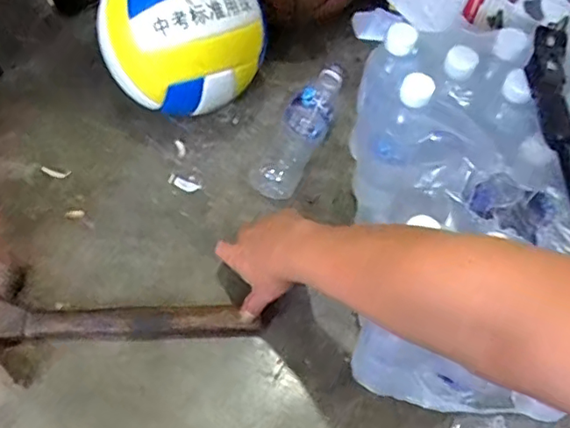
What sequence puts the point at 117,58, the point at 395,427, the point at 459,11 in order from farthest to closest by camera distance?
the point at 459,11 → the point at 117,58 → the point at 395,427

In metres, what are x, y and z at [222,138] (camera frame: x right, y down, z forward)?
(-0.086, -0.104, 0.787)

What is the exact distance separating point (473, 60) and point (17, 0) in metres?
0.73

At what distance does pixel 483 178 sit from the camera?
0.50m

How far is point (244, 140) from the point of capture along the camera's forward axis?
79.3cm

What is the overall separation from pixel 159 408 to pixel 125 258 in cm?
18.3

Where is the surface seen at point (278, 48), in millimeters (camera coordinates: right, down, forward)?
(-10, -243, 847)

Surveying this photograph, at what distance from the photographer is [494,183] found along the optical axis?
0.50 metres

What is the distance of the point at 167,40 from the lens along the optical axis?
65.0 centimetres

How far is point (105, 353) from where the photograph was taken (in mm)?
649

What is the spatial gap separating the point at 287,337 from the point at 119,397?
0.638ft

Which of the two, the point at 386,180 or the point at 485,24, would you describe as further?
the point at 485,24

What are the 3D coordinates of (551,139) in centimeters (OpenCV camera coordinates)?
(24.5, -6.8, 53.0)

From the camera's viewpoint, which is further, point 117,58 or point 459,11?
point 459,11

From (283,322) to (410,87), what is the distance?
0.30 m

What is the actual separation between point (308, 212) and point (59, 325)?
1.078 feet

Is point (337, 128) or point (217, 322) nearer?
point (217, 322)

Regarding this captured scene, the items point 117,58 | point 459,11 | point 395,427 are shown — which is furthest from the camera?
point 459,11

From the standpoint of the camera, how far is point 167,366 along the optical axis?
648 mm

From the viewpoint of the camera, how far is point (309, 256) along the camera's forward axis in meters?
0.46

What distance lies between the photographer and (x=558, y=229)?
19.83 inches

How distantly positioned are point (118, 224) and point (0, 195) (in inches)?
6.38

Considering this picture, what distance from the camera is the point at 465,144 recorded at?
0.52 m
